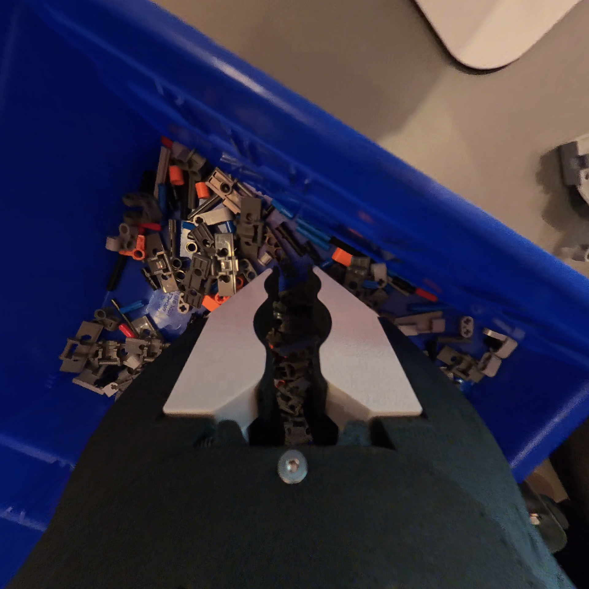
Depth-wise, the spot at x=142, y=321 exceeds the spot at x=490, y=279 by 0.082 m.
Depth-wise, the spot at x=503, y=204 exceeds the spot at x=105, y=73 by 0.063 m.
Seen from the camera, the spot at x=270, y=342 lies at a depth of 0.161 m.
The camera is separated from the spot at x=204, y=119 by 0.085 m.
